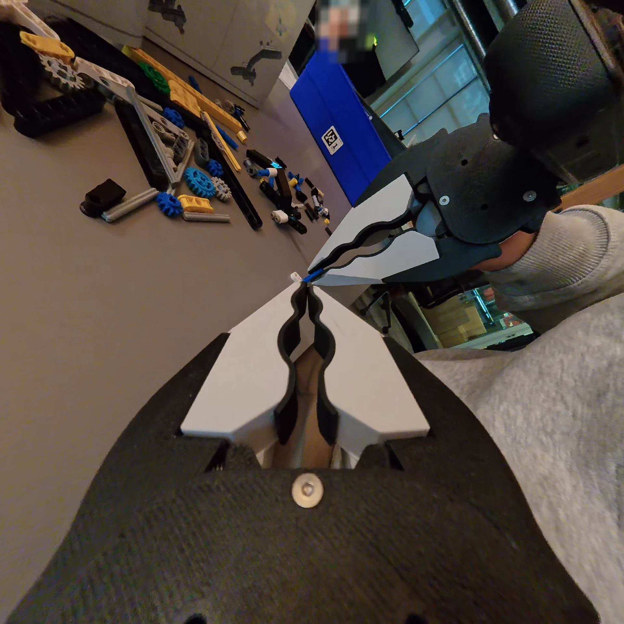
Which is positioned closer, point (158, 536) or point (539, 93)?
point (158, 536)

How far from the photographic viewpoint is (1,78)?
10.6 cm

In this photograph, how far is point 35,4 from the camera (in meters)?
0.136

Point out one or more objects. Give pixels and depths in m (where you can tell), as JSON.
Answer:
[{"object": "black tracked assembly", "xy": [57, 108], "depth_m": 0.121}, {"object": "white beam", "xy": [295, 277]}, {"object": "blue box", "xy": [334, 128], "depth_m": 0.502}]

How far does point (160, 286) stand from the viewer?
0.130 m

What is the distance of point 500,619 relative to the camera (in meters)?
0.037

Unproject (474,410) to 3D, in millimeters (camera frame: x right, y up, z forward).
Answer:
(112, -68, 181)

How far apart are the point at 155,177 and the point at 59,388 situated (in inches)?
4.69

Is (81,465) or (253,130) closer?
(81,465)

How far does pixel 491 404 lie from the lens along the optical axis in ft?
0.580

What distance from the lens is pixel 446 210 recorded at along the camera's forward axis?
164 millimetres

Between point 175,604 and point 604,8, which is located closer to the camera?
point 175,604

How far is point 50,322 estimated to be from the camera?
0.301 feet

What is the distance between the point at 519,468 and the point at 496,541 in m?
0.139

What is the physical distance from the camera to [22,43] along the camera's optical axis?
0.392 ft

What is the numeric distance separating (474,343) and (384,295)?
3469 mm

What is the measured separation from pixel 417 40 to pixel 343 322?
6532mm

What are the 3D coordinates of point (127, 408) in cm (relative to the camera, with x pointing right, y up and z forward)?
(-6.9, -3.6, 9.8)
